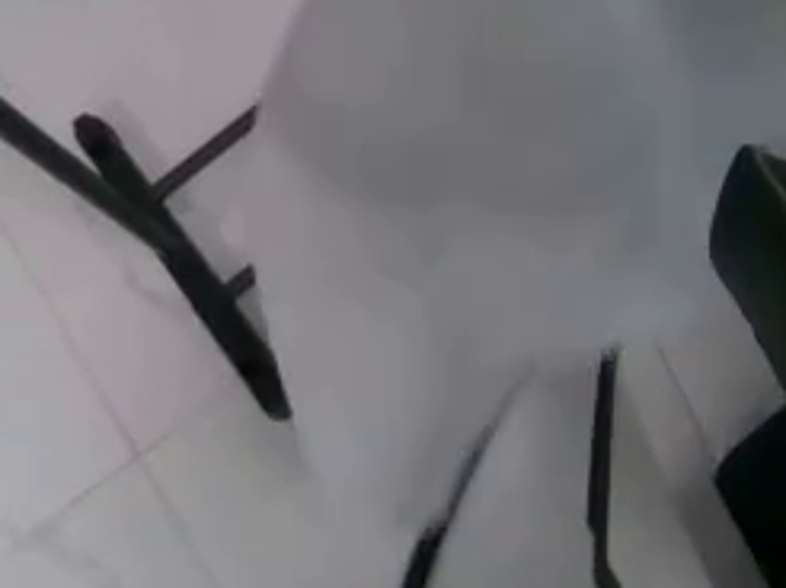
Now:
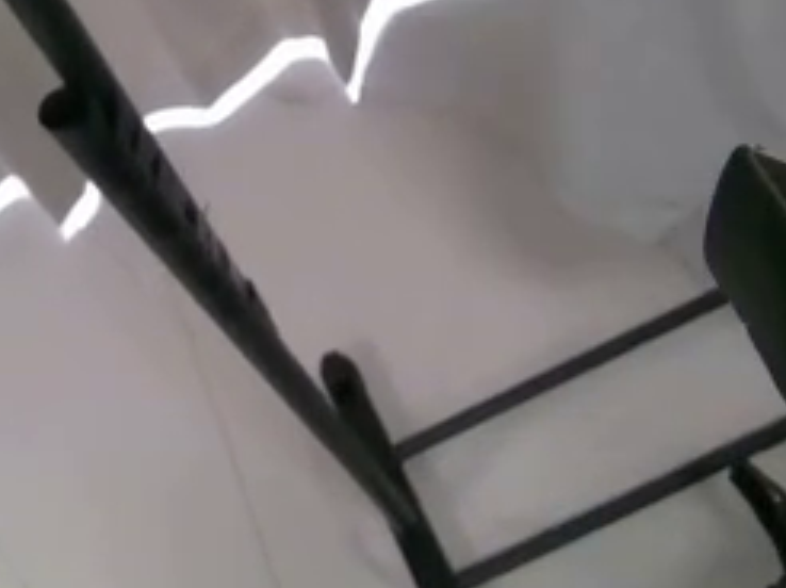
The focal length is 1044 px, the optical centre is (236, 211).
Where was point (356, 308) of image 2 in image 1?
[101, 72]
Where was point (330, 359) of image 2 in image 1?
[82, 122]
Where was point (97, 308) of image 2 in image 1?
out of view
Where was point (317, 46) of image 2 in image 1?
out of view
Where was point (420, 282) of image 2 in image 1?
[156, 36]
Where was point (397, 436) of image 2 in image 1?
[154, 177]
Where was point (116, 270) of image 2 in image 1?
out of view
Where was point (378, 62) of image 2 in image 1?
out of view
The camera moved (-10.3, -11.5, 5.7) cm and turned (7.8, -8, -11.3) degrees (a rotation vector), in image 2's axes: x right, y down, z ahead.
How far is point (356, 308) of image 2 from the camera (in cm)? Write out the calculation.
In image 1: (101, 72)
Lens distortion: small
Without the rotation = (101, 72) rotated by (-7.8, 8, 11.3) degrees = (263, 206)
Disparity in y = 206 − 308 = -102 px
Pixels from centre = 206 − 211 = -5 px
Depth = (focal length × move down − pixels from centre × move ahead) ÷ disparity = (1044 × (-11.5) − (-5) × 5.7) ÷ (-102) = (-12006 − (-28.5)) ÷ (-102) = -11977.5 ÷ (-102) = 117.4 cm
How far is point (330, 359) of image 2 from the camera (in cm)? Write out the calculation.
In image 1: (82, 122)
Lens distortion: small
Without the rotation = (82, 122) rotated by (-7.8, 8, 11.3) degrees = (235, 250)
Disparity in y = 250 − 359 = -109 px
Pixels from centre = 250 − 211 = 39 px
Depth = (focal length × move down − pixels from centre × move ahead) ÷ disparity = (1044 × (-11.5) − 39 × 5.7) ÷ (-109) = (-12006 − 222.3) ÷ (-109) = -12228.3 ÷ (-109) = 112.2 cm
